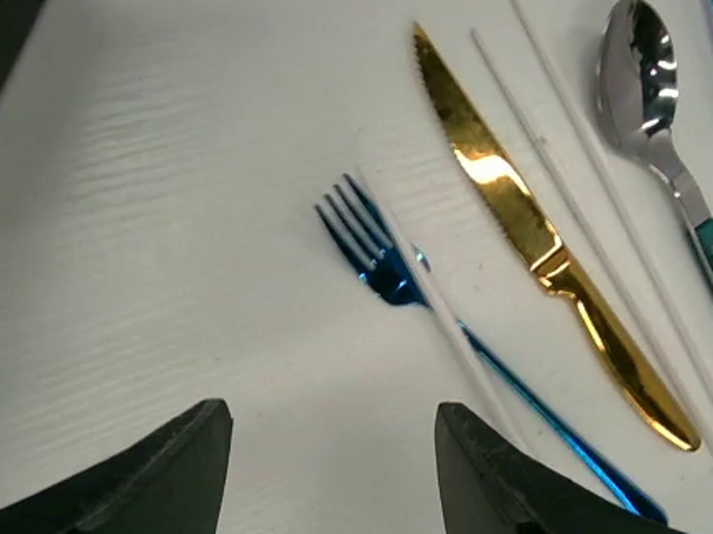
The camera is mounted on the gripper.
To put the gold knife at column 532, row 233 at the image centre by sliding the object itself, should it move right or left? Format: JSON
=> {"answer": "left"}
When adding a border on one side to centre the gold knife at column 532, row 233, which side gets the border, right or left? Format: JSON
=> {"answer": "right"}
